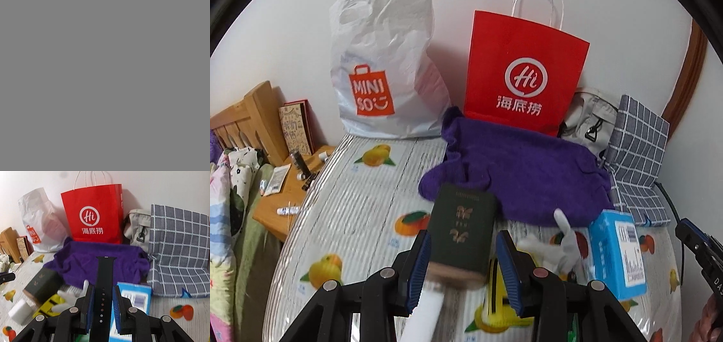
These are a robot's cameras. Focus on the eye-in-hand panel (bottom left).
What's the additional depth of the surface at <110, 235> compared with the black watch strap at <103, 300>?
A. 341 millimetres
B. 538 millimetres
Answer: A
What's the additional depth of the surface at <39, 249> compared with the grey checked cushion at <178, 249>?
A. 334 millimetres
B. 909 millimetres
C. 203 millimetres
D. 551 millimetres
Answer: C
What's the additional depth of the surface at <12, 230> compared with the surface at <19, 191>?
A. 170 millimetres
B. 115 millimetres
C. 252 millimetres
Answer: C
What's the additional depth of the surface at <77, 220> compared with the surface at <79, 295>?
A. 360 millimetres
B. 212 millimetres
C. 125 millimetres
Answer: C
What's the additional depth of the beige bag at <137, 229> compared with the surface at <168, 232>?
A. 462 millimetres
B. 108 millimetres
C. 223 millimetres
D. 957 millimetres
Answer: B
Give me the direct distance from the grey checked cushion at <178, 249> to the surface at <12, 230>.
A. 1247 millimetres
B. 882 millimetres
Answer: A
